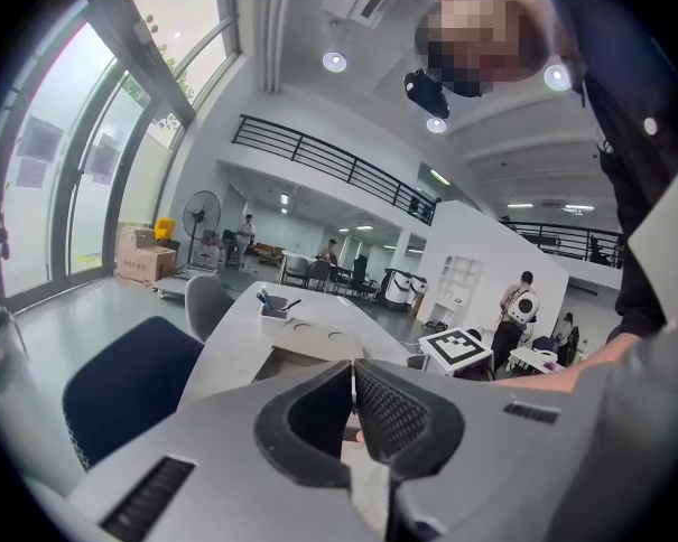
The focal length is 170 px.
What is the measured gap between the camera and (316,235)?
285.66 inches

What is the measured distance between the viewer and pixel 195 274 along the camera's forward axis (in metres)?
2.049

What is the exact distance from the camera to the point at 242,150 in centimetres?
310.9

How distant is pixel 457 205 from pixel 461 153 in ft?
8.882

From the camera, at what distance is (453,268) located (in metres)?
3.817

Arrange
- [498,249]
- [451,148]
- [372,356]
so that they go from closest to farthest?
[372,356] < [498,249] < [451,148]

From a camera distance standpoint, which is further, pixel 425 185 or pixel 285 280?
pixel 425 185

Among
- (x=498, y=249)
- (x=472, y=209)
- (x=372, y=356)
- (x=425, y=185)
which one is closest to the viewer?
(x=372, y=356)

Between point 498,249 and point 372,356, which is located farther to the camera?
point 498,249

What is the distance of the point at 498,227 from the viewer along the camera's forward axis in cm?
297.5

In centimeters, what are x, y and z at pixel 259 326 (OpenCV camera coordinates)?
(-25.0, 17.2, 49.3)

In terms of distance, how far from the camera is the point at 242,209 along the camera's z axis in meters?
6.077

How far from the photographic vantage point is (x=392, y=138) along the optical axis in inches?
164.83

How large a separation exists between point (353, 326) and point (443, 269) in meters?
4.348

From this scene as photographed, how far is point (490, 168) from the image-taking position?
14.515 ft

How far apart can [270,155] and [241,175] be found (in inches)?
82.99

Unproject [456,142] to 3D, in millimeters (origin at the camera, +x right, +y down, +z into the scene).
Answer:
(3954, -4467, 4228)

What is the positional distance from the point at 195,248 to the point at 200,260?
277 mm

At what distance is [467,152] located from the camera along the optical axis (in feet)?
14.372

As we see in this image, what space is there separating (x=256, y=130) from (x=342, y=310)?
186.16 inches

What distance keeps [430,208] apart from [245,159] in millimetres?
5468

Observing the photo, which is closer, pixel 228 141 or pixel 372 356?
pixel 372 356

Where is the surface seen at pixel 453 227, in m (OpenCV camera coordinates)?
(3.176, -1.230, 4.081)
